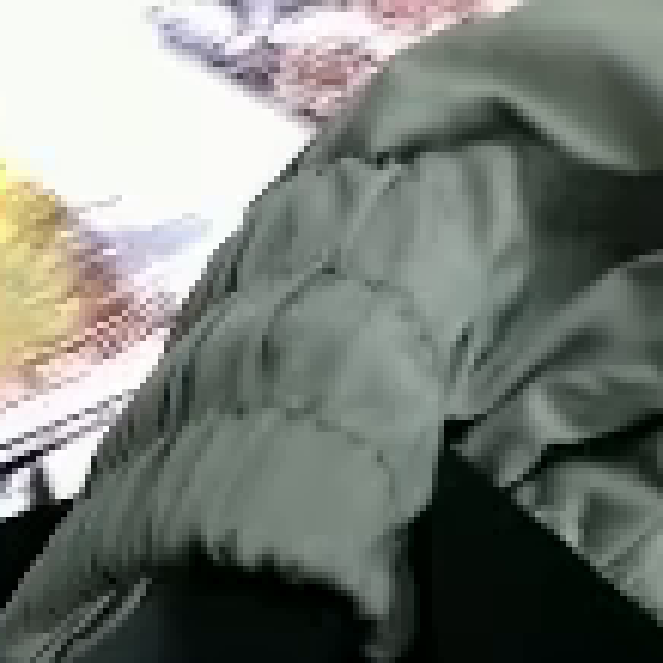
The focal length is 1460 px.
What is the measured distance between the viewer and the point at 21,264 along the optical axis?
555mm

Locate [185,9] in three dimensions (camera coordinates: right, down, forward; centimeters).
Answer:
(-6.1, -13.5, 60.6)

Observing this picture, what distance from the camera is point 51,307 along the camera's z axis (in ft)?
1.830

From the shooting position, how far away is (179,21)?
604 mm

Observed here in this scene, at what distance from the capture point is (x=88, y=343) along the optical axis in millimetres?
561

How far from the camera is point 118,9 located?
59.2 centimetres

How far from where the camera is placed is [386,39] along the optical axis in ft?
2.107

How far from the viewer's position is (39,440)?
546 mm

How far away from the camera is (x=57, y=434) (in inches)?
21.60

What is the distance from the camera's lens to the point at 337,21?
25.12 inches

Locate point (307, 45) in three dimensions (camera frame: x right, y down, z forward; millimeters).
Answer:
(-11, -124, 629)
